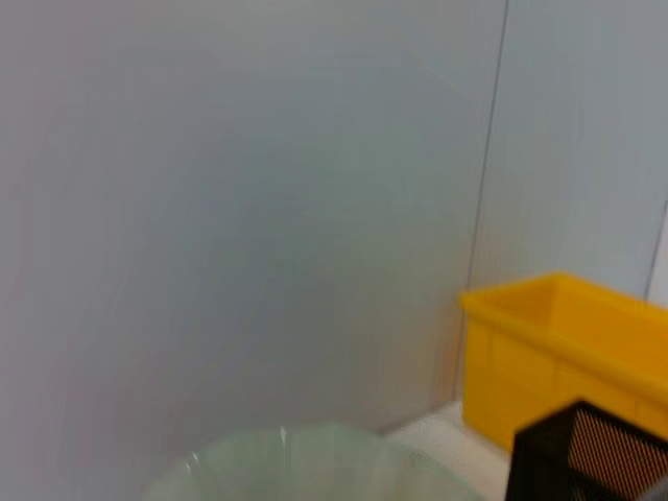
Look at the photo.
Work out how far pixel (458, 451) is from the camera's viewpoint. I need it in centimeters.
53.5 centimeters

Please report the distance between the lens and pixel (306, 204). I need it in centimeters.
42.9 centimeters

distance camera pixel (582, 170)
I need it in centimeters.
65.7 centimeters

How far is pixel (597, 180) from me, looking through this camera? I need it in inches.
26.9 inches

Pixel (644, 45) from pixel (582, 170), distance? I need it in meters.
0.152 meters

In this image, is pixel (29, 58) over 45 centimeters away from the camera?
Nope

